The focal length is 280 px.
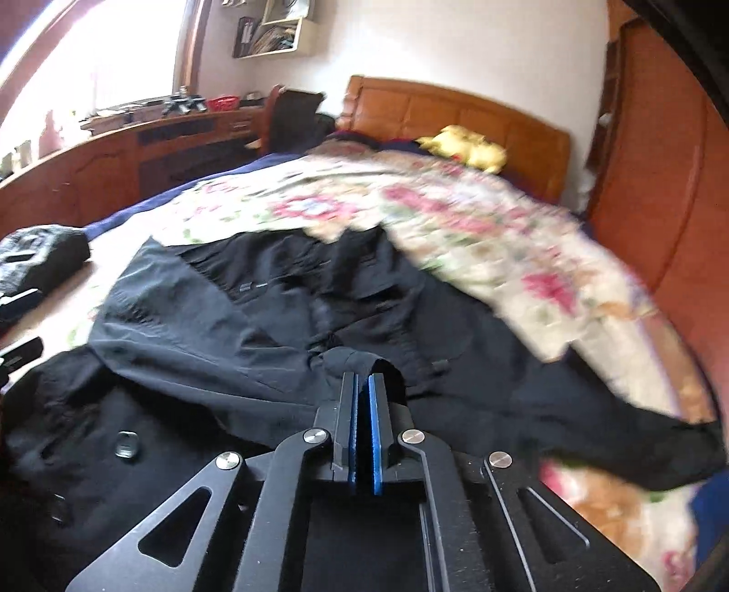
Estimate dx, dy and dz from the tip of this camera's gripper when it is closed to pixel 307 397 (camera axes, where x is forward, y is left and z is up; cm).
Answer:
(6.9, 4.1, -2.8)

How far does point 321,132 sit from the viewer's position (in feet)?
4.581

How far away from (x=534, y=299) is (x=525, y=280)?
2.30 inches

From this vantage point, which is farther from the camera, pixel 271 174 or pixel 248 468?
pixel 271 174

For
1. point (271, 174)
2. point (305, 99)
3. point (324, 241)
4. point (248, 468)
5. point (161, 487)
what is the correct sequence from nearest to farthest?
point (248, 468) < point (161, 487) < point (324, 241) < point (271, 174) < point (305, 99)

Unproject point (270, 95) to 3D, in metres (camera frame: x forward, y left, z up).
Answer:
(0.874, 0.383, 0.898)

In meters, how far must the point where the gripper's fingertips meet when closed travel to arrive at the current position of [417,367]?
0.121

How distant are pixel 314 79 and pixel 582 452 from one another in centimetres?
221.1

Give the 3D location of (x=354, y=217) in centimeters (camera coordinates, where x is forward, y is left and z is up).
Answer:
(53.3, 1.5, 18.2)

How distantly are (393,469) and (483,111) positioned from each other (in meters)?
1.800

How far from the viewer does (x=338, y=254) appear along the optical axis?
0.352 meters

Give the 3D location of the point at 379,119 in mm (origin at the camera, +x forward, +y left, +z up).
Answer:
(1410, -104, 1155)

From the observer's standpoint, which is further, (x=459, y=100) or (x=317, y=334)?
(x=459, y=100)

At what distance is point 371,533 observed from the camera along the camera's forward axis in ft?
0.413

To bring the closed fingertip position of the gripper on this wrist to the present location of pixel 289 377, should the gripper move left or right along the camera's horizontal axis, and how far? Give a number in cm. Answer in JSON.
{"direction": "left", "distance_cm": 5.7}

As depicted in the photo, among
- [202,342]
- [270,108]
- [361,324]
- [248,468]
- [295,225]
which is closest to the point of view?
[248,468]

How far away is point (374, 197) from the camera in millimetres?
670

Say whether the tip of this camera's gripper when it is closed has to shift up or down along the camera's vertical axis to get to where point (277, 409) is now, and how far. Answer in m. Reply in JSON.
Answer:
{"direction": "down", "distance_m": 0.030}

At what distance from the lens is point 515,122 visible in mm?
1181

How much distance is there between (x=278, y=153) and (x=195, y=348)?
1154 millimetres

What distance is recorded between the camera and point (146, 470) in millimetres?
122

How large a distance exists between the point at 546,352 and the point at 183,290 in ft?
1.404

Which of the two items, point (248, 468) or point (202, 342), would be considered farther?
point (202, 342)

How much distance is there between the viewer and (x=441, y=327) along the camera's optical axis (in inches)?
11.03

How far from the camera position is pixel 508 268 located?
45.6 cm

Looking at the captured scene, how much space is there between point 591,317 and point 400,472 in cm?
49.2

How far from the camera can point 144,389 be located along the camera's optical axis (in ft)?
0.530
